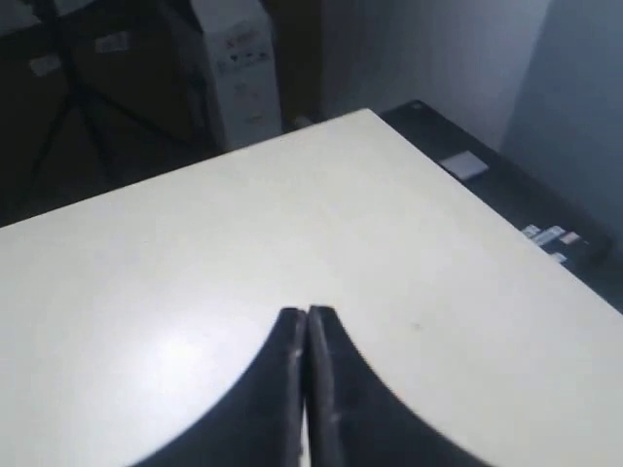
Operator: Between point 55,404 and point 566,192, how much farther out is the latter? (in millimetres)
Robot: 476 mm
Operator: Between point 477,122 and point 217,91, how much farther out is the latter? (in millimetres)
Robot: 377 mm
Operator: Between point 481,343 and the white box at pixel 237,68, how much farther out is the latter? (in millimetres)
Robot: 973 mm
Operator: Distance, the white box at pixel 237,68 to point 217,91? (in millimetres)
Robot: 93 mm
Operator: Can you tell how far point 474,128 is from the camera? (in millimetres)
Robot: 1135 mm
